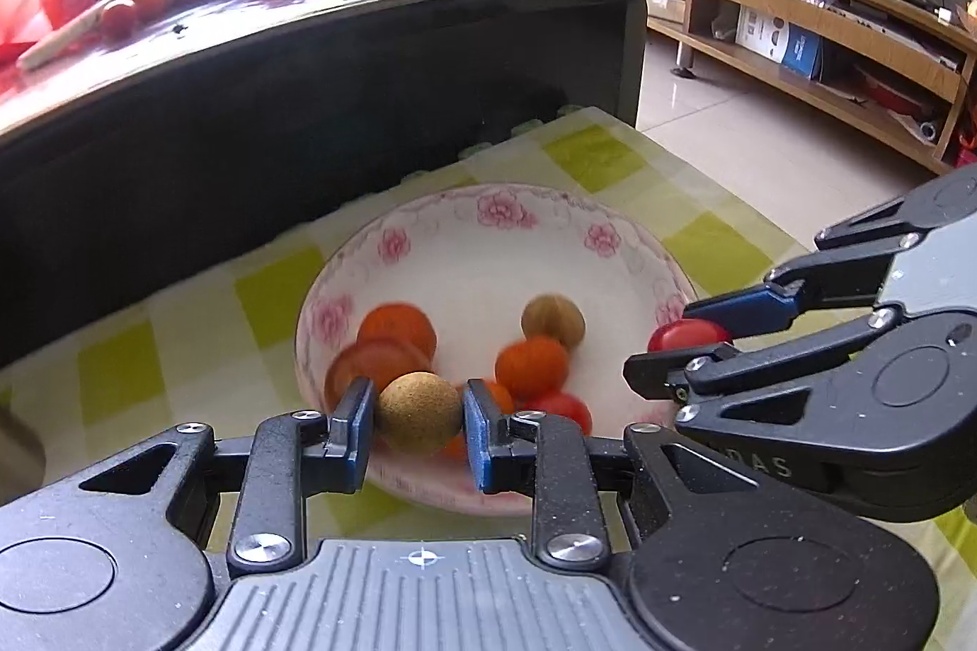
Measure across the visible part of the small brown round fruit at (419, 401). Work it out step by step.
Physical span ≈ 2.3 cm
Opposite edges: (419, 372), (419, 454)
Span in the image = 454 − 372 = 82 px
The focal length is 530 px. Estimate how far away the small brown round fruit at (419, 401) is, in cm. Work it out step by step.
Depth = focal length × physical span ÷ span in the image = 530 × 2.3 ÷ 82 = 14.9 cm
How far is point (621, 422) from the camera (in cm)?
20.1
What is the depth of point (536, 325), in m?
0.225
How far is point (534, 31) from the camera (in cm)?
32.8
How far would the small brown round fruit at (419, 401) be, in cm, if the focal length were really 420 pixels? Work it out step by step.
Depth = focal length × physical span ÷ span in the image = 420 × 2.3 ÷ 82 = 11.8 cm
